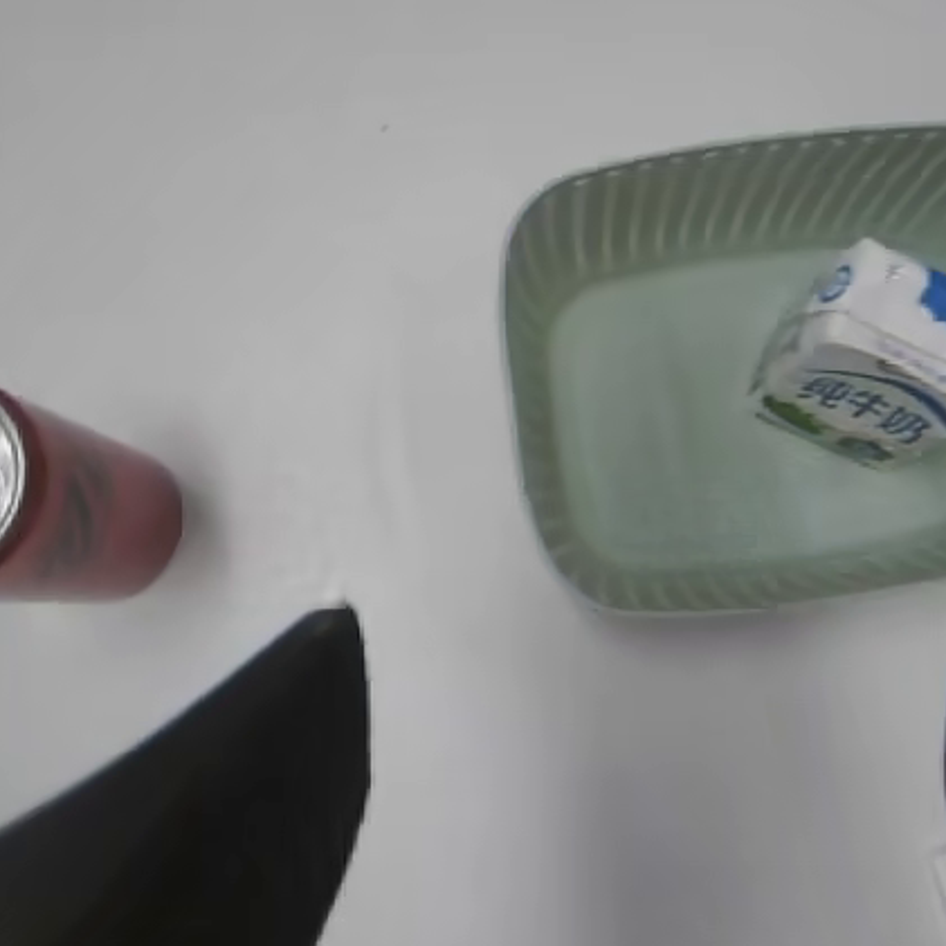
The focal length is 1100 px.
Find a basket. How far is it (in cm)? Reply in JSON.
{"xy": [650, 270], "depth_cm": 45.8}
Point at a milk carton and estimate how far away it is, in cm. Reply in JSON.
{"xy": [899, 360], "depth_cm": 35.1}
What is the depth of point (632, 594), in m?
0.398
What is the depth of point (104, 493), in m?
0.347
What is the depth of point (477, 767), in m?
0.421
